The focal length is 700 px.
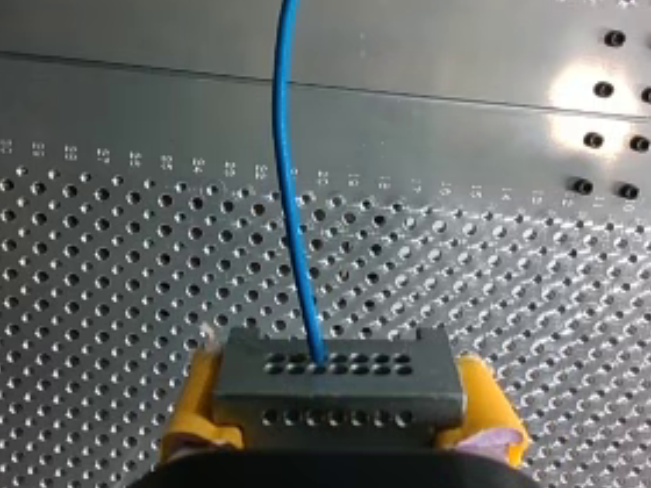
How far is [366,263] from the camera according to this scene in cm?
46.6

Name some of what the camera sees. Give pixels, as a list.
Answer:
- grey perforated connector [340, 379]

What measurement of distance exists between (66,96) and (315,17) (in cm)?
16.0

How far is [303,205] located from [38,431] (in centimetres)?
25.3

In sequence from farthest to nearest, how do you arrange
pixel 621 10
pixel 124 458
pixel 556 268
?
pixel 124 458 → pixel 556 268 → pixel 621 10

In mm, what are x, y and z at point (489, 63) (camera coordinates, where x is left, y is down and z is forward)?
(-100, -110, 432)

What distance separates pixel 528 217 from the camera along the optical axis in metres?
0.458

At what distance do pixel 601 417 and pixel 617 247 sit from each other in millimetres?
127

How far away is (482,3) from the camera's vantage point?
42.2cm

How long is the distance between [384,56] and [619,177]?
0.169m

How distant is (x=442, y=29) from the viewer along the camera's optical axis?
42.6 centimetres

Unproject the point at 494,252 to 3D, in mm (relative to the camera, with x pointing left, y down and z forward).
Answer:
(-112, 5, 464)

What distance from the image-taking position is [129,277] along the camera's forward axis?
469mm

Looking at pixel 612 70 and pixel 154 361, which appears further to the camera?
pixel 154 361

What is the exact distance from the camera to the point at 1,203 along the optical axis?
1.493 feet

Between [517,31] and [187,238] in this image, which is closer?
[517,31]

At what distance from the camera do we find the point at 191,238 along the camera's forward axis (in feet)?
1.518

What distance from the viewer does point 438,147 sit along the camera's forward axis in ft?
1.461
